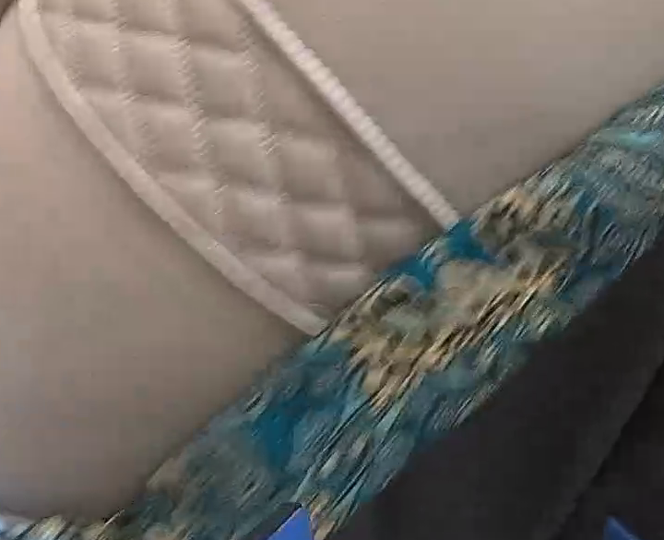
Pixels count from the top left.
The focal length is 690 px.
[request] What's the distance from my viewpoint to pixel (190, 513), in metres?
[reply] 0.330 metres or so.
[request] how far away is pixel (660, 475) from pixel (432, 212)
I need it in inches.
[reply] That's roughly 6.5 inches.
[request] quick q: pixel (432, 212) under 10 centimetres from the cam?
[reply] no
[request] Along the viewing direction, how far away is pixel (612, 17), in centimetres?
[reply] It's roughly 25.0 centimetres from the lens.
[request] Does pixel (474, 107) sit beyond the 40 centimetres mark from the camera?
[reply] no
